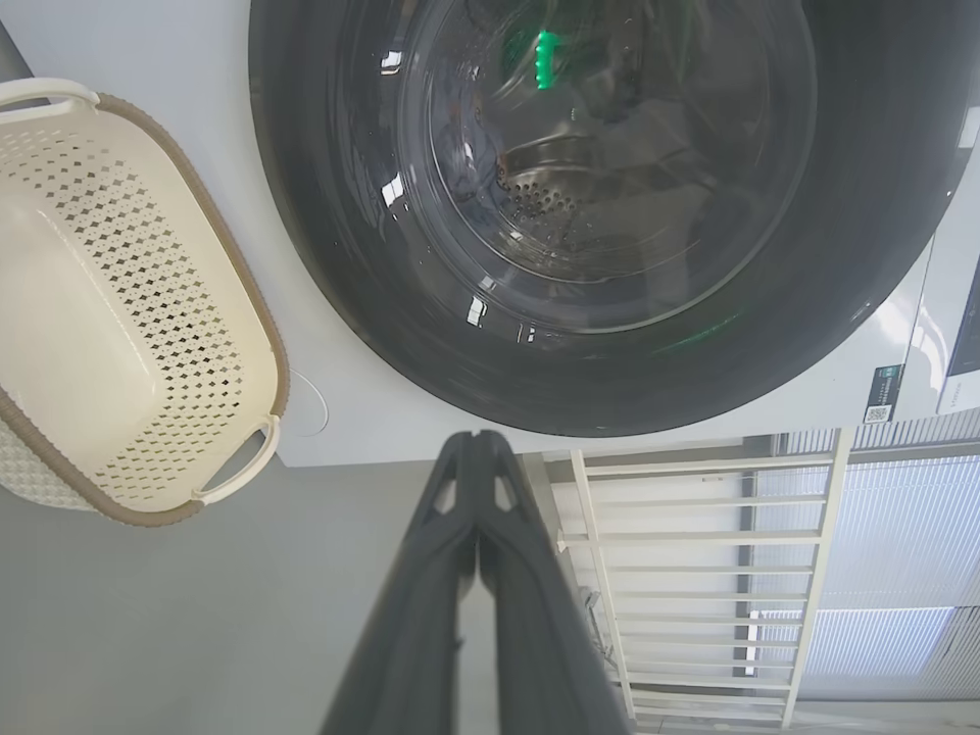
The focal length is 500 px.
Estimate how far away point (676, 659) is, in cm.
173.4
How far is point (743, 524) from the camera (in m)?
1.44
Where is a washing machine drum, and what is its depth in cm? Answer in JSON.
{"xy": [615, 190], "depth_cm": 41.3}
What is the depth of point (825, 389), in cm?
41.9
